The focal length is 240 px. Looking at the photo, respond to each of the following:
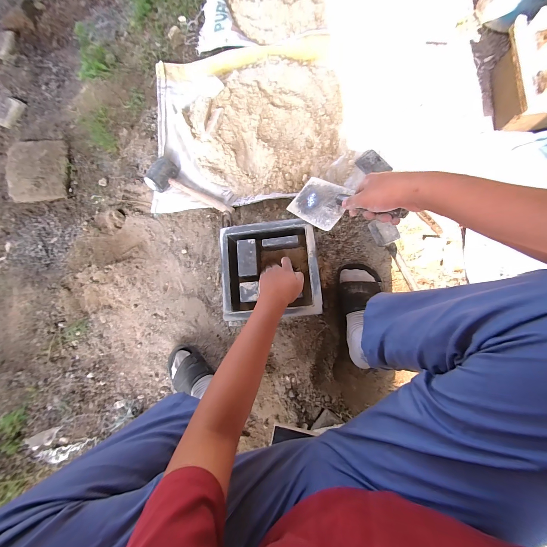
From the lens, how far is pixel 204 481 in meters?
0.252

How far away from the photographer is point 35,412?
0.705 m

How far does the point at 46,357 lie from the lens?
72.8 cm

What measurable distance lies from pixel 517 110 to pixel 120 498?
110.7 centimetres

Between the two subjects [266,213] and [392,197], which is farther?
[266,213]

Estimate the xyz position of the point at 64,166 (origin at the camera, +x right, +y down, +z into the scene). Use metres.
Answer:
(-0.702, -0.360, 0.798)

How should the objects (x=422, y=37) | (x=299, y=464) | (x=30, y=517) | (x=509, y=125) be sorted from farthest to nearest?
1. (x=422, y=37)
2. (x=509, y=125)
3. (x=299, y=464)
4. (x=30, y=517)

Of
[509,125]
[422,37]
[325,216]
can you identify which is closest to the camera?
[325,216]

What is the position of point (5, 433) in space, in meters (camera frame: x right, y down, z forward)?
(-0.769, 0.459, 0.681)

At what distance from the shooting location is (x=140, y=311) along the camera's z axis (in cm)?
76.0

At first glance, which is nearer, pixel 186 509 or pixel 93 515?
pixel 186 509

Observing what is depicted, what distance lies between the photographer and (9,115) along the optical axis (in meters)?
0.836

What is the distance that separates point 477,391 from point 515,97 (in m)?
0.779

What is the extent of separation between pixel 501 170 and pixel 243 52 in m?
0.881

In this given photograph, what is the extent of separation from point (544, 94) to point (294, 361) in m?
0.877

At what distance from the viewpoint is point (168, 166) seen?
0.727m

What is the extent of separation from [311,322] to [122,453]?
1.580 ft

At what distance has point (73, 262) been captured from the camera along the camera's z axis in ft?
2.565

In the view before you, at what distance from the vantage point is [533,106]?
1.864ft

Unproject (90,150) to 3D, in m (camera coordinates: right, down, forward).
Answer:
(-0.631, -0.424, 0.817)

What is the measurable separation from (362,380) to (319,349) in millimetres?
144

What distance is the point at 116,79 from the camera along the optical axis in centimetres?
83.6

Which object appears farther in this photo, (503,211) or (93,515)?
(93,515)
